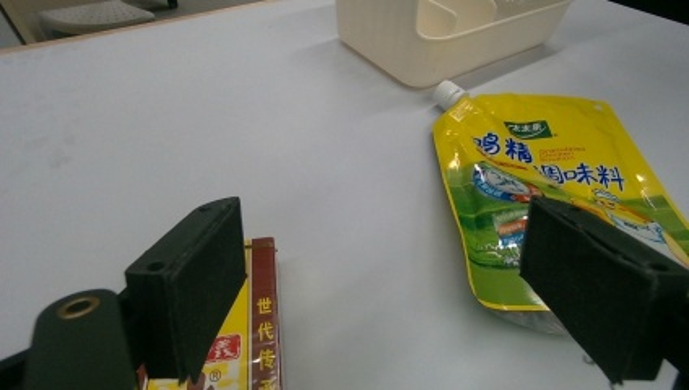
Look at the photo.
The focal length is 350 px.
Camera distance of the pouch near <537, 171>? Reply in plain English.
That's 235 millimeters.
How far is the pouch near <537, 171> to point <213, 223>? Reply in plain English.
About 222 millimeters.
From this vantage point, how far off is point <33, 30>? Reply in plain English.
1080 millimeters or so.
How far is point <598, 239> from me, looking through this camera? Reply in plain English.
It's roughly 72 millimeters from the lens.
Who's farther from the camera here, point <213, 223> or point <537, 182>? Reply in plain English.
That would be point <537, 182>.
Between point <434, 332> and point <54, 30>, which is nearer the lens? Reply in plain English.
Point <434, 332>, it seems.
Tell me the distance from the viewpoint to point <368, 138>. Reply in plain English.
About 261 millimeters.
